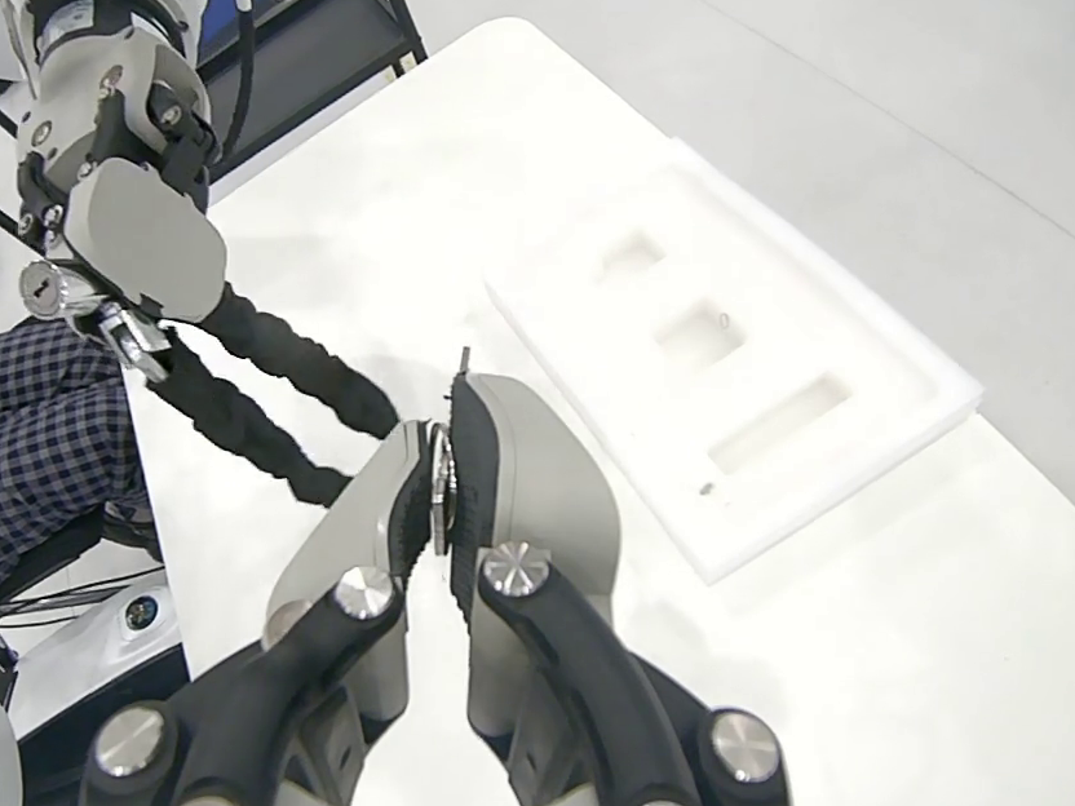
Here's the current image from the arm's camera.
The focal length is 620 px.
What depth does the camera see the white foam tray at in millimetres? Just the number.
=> 429
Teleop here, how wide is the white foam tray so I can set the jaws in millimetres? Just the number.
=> 207
